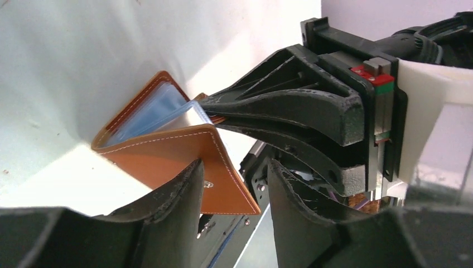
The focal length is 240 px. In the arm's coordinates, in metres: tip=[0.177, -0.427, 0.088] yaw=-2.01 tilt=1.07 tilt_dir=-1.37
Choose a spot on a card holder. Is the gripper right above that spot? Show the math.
Card holder: at (153, 154)
Going straight down, the gripper lands at: (234, 163)
Gap right in the image ≈ -0.025 m
Gap up in the image ≈ 0.004 m
Image right, in the arm's axes = (cos(yaw), sin(yaw)) = (cos(-2.01), sin(-2.01)) = (-0.425, -0.905)
Image up, in the arm's axes = (-sin(yaw), cos(yaw)) = (0.905, -0.425)
Move = gap right × image right + gap up × image up = -0.025 × (-0.425, -0.905) + 0.004 × (0.905, -0.425) = (0.014, 0.021) m
Goal = tip + move = (0.177, -0.427) + (0.014, 0.021) = (0.191, -0.406) m
Distance to move = √(0.014² + 0.021²) = 0.025 m
Lined up (within 0.02 m)? 0.025 ≥ 0.02, so no
